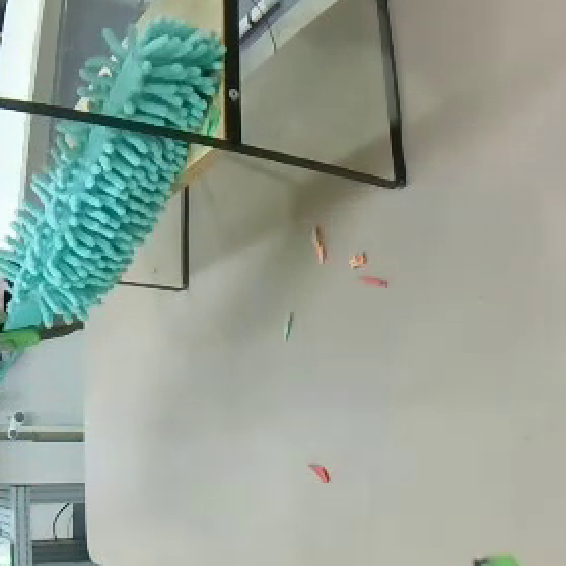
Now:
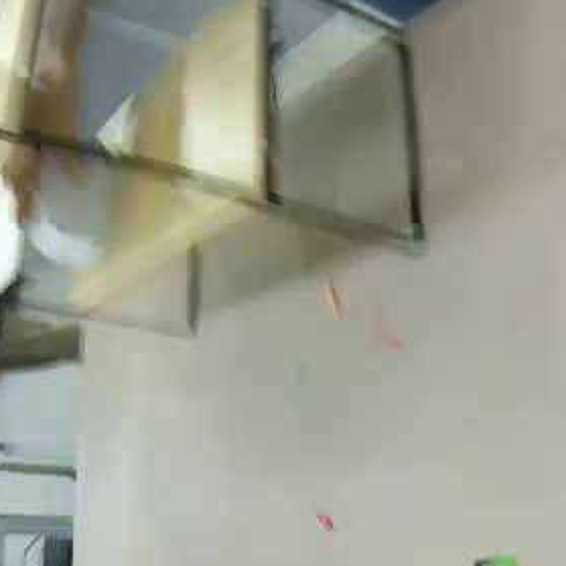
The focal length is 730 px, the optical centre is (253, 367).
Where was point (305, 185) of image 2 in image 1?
[284, 133]
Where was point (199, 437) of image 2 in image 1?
[201, 396]
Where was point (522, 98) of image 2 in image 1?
[496, 28]
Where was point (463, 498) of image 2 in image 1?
[457, 444]
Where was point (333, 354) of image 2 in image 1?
[324, 303]
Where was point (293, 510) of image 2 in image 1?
[292, 464]
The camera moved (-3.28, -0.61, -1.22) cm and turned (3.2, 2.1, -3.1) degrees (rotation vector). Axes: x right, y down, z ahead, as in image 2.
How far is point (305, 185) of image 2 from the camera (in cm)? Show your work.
In image 1: (284, 133)
Lens distortion: too large to triangulate
Estimated depth ~ 74.5 cm
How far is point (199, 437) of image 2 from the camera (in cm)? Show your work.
In image 1: (201, 396)
Lens distortion: small
Without the rotation = (201, 396) rotated by (-3.2, -2.1, 3.1) degrees = (171, 434)
Disparity in x = 171 - 199 = -28 px
Pixels from centre = 171 - 253 = -82 px
Depth = (focal length * move right - pixels from centre * move ahead) / disparity = (730 * (-3.28) - (-82) * (-1.22)) / (-28) = (-2394.4 - 100.04) / (-28) = -2494.44 / (-28) = 89.1 cm
